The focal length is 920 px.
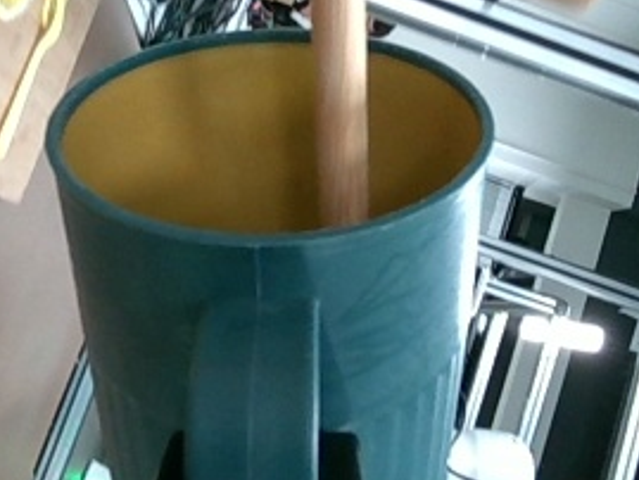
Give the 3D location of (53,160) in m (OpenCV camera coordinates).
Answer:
(-0.043, -0.013, 0.148)

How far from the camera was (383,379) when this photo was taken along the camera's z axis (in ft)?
0.501

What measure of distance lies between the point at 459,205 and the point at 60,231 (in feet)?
3.983

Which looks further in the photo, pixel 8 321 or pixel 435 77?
pixel 8 321

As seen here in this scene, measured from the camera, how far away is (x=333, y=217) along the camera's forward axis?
0.167 m

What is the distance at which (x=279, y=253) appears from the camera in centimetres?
13.3

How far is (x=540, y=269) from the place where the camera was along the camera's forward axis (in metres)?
1.939

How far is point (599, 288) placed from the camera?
193.5 cm

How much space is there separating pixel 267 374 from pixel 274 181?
73 millimetres

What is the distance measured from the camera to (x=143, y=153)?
0.591 feet

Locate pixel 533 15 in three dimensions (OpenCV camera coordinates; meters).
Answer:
(0.185, -0.194, 0.779)

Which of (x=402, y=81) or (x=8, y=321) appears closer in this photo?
(x=402, y=81)

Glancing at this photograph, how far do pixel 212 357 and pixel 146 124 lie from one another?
6.4 centimetres

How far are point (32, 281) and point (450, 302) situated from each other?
1.160 meters

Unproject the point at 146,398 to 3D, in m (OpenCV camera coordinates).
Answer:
(-0.029, 0.026, 0.156)

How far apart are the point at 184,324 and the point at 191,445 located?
0.071 feet

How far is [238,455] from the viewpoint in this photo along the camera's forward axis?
125 millimetres

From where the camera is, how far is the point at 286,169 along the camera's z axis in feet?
0.634

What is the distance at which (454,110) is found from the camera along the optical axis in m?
0.173
